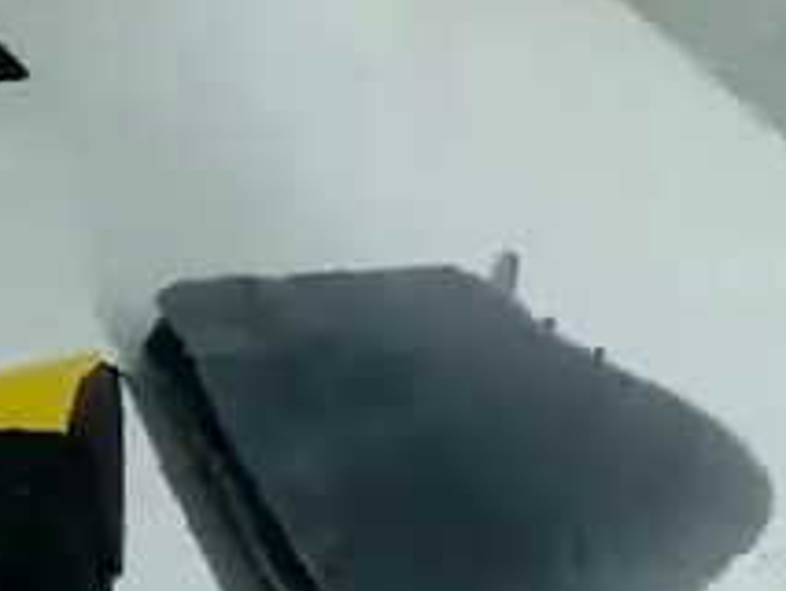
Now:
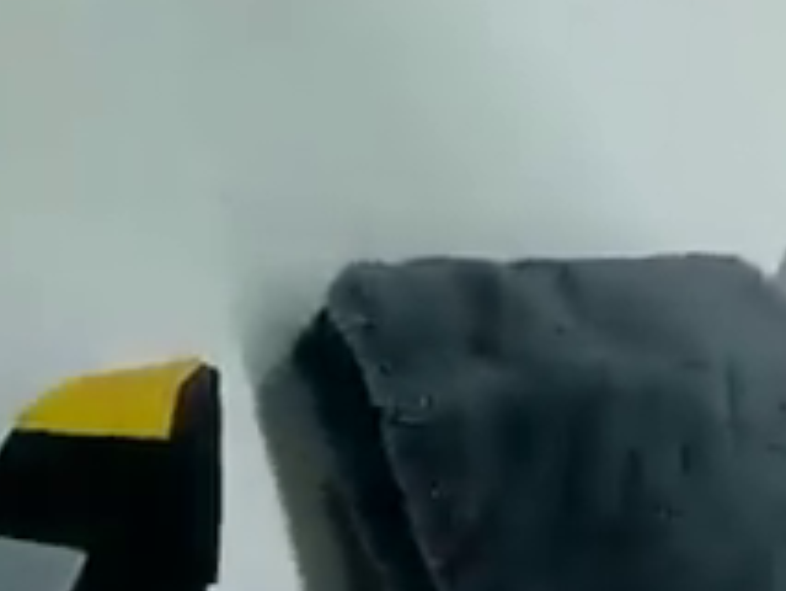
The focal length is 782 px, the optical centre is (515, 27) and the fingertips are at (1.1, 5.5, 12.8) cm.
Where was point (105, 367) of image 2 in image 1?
[2, 367]
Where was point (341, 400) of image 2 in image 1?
[181, 374]
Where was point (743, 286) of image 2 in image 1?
[459, 285]
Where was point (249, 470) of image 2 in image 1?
[139, 453]
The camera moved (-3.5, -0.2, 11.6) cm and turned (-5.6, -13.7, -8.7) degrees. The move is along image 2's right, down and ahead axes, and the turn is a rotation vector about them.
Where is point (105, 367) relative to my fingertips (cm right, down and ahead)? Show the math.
In image 1: (2, 367)
Lens distortion: too large to triangulate
Depth by eye ≈ 15.1 cm
Right of the camera ≈ -9.5 cm
Down from the camera ≈ 7.9 cm
From the fingertips = (right, down, depth) − fingertips = (-9.5, 7.9, 15.1) − (1.1, 5.5, 12.8) = (-10.6, 2.4, 2.3) cm
Would closing now pinch that exact spot? no
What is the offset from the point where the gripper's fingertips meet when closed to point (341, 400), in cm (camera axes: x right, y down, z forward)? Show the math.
In image 1: (181, 374)
Lens distortion: too large to triangulate
Depth by eye ≈ 15.7 cm
Right of the camera ≈ -3.9 cm
Down from the camera ≈ 8.3 cm
From the fingertips = (right, down, depth) − fingertips = (-3.9, 8.3, 15.7) − (1.1, 5.5, 12.8) = (-5.0, 2.8, 2.9) cm
Would closing now pinch that exact spot? no
